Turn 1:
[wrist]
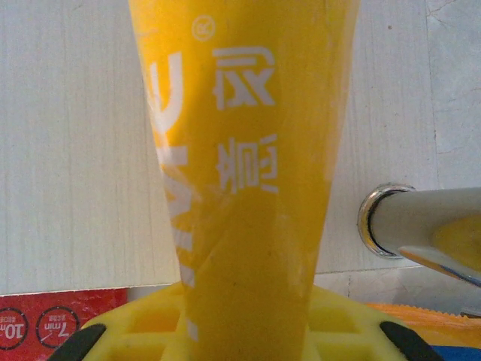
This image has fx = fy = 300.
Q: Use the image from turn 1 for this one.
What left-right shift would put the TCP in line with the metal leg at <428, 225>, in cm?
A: 5.7 cm to the right, approximately.
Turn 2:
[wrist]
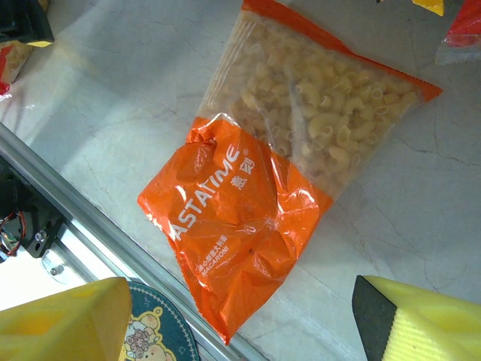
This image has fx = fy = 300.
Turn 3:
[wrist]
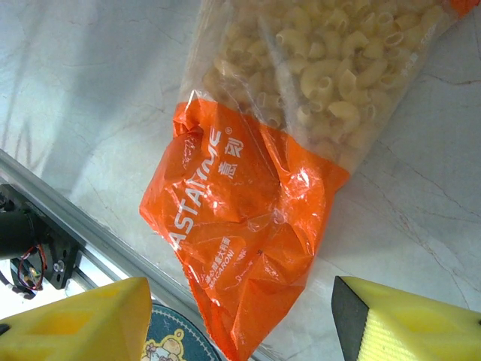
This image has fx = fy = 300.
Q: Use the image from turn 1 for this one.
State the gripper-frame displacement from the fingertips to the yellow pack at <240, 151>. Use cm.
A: You'd move 0.1 cm to the left, 5.5 cm up and 2.1 cm back.
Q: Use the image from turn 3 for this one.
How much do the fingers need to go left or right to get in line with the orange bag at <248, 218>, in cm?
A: 0.6 cm to the right, approximately.
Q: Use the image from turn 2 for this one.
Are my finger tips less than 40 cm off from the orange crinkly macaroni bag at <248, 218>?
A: yes
